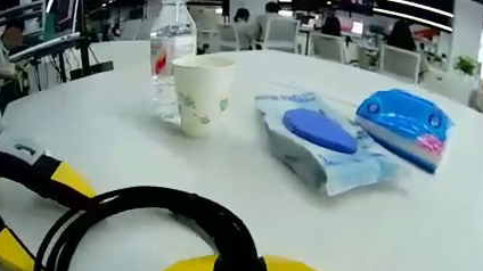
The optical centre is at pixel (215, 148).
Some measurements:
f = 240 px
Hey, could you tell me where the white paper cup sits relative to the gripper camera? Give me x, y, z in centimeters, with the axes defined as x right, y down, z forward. (-3.5, -7.2, 23.3)
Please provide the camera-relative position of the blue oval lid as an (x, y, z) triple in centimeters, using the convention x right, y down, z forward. (8.2, -2.8, 26.1)
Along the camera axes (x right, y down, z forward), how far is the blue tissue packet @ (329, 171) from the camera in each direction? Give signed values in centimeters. (7.0, 1.6, 17.6)
